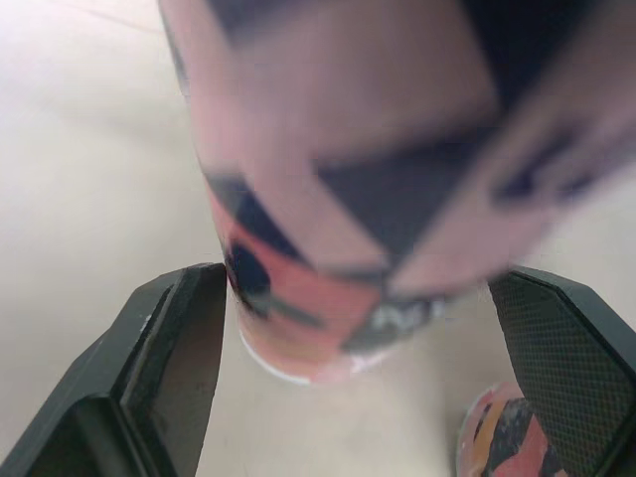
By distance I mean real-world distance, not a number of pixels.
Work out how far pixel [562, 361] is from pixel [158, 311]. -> 7 cm
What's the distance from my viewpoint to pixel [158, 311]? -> 7 cm
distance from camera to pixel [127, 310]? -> 7 cm
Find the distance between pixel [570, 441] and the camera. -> 7 cm
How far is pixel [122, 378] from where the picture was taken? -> 6 cm
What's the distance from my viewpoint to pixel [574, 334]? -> 7 cm
